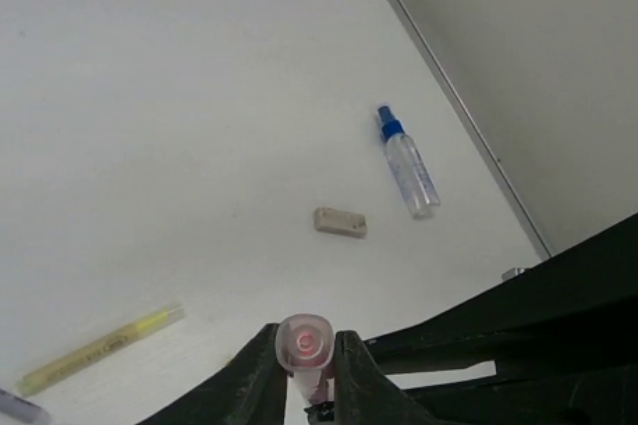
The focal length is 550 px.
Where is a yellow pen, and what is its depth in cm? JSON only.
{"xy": [38, 379], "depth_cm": 33.3}
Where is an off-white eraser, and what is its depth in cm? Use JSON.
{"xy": [329, 219], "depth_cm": 50.7}
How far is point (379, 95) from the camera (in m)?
0.633
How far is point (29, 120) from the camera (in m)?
0.390
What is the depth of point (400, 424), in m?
0.082
